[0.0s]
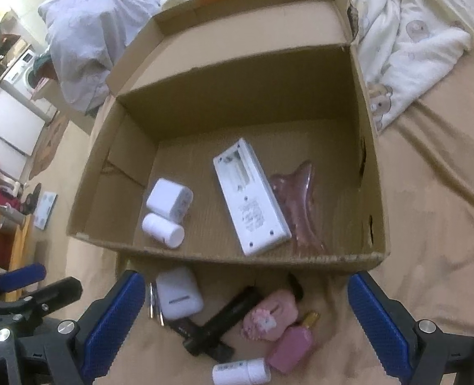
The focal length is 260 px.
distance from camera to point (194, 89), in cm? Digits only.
27
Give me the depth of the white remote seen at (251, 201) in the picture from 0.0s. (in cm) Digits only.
25
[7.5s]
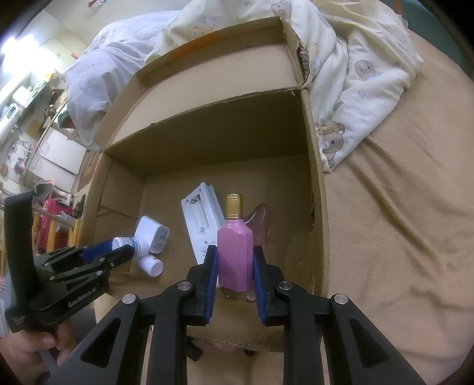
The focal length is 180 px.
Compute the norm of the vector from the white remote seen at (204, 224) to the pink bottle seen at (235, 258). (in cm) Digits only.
11
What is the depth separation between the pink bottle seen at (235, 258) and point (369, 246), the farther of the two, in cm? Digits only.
4
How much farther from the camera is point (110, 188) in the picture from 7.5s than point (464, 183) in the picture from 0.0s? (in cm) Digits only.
5
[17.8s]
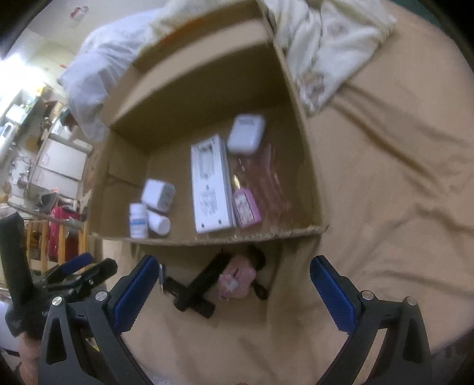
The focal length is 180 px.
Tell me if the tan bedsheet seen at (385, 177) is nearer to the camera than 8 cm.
No
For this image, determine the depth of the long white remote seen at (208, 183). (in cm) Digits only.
21
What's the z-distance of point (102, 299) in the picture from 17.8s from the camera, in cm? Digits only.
6
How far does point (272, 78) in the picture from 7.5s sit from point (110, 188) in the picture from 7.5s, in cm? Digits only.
27
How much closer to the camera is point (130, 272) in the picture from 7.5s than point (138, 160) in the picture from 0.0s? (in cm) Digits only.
8
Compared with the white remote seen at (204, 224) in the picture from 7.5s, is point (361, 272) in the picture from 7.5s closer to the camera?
Yes
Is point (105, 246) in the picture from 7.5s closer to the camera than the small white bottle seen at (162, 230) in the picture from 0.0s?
Yes
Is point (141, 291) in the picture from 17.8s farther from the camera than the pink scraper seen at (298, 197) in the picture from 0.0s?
No
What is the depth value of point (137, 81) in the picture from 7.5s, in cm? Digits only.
26
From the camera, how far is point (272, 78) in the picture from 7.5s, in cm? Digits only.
14
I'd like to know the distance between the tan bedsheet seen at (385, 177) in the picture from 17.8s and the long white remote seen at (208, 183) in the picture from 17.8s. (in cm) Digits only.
20
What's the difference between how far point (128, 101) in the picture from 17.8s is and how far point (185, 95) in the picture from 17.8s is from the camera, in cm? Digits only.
3
